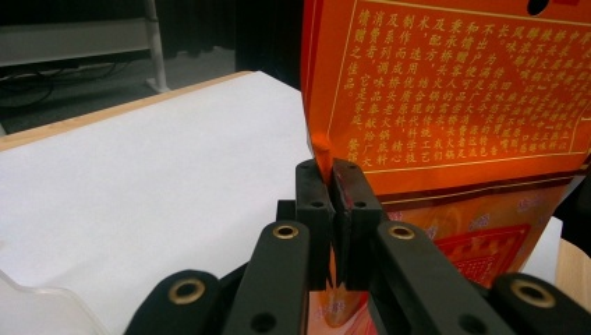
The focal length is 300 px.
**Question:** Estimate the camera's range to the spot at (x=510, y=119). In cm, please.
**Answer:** 13.9 cm.

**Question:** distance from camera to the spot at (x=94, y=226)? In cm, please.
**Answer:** 26.3 cm.

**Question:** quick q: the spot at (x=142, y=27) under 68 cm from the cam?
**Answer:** No.

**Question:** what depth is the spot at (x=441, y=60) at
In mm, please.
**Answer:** 119 mm.

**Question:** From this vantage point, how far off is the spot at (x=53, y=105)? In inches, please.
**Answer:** 57.5 in.

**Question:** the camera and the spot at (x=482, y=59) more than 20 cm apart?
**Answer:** No.

